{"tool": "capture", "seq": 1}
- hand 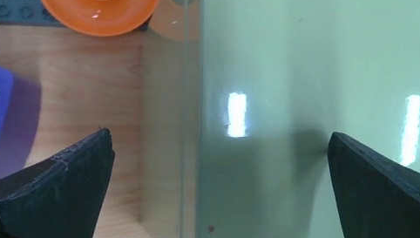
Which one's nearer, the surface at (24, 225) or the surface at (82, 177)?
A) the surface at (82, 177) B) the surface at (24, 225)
B)
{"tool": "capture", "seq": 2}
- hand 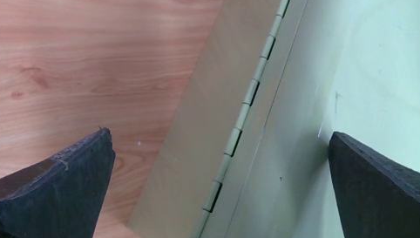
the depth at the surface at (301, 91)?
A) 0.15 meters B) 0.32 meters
A)
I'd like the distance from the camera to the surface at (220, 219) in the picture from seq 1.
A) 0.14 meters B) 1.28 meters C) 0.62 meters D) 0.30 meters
A)
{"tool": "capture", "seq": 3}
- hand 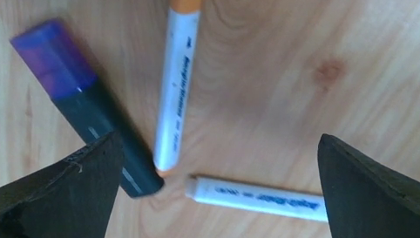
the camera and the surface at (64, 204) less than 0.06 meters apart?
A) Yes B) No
B)
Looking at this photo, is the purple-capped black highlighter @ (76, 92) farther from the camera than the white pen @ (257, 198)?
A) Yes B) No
B)
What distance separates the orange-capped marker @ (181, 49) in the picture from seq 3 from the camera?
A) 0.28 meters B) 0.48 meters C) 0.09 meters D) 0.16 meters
D)
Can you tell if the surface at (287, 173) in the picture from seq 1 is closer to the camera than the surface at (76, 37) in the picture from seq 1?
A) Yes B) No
A)
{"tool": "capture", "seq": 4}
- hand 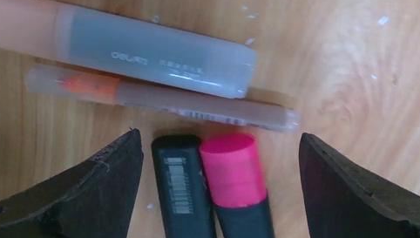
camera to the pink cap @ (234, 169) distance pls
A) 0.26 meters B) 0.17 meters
B)
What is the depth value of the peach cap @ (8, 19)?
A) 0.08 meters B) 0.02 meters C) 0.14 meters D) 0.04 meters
C)
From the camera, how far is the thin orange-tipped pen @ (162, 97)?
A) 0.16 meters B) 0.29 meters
A)
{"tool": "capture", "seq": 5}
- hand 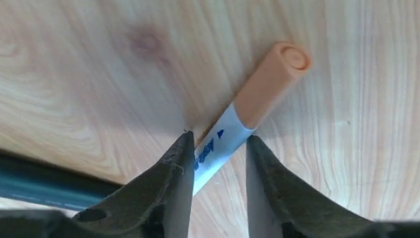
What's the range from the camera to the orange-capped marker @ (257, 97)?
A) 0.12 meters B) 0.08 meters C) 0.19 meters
A)
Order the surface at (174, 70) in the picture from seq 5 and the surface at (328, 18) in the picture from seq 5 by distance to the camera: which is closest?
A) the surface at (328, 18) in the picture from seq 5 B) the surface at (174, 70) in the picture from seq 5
A)
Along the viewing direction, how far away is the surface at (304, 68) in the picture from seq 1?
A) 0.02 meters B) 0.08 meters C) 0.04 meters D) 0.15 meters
D)
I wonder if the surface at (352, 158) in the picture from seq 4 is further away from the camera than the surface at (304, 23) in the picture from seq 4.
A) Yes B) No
A)
